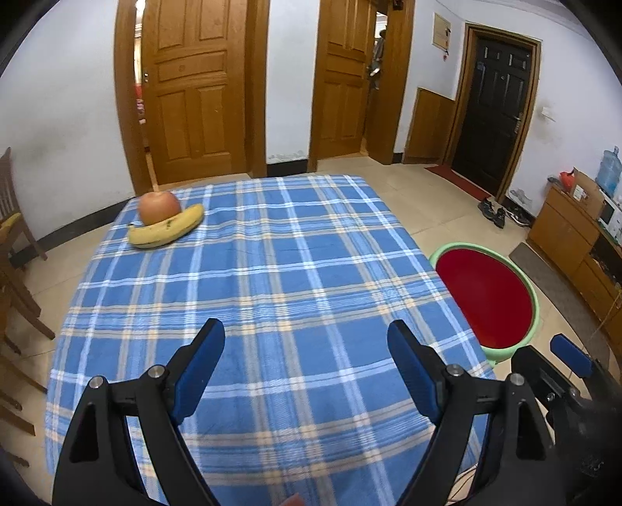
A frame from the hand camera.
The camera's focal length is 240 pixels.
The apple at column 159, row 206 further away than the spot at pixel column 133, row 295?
Yes.
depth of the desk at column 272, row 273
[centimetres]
The desk at column 272, row 273 sits about 29.9 cm away.
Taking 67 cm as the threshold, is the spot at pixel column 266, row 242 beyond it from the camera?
No.
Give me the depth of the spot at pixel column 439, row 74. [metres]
That's 1.693 m.
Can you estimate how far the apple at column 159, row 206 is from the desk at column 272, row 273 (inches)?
Straight line: 8.4 in.
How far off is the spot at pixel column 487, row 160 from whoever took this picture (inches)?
I'd say 79.7 in.
